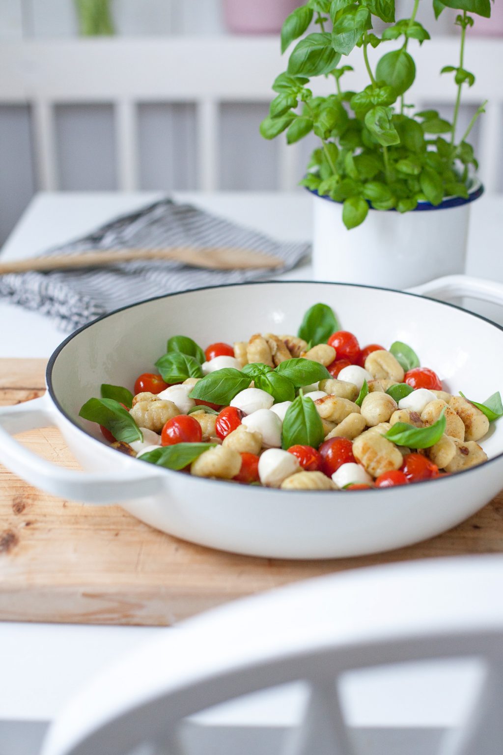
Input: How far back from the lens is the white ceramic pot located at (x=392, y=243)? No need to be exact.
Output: From where the picture was taken, the white ceramic pot located at (x=392, y=243) is about 931 millimetres away.
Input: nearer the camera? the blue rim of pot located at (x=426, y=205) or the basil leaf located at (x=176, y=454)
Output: Looking at the blue rim of pot located at (x=426, y=205) and the basil leaf located at (x=176, y=454), what sits nearer the lens is the basil leaf.
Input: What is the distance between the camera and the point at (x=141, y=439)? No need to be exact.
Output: The point at (x=141, y=439) sits 736 millimetres from the camera.
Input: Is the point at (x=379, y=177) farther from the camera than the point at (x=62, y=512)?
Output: yes
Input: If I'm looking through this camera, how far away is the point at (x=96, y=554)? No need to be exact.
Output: As far as I can tell, the point at (x=96, y=554) is 690 millimetres from the camera.
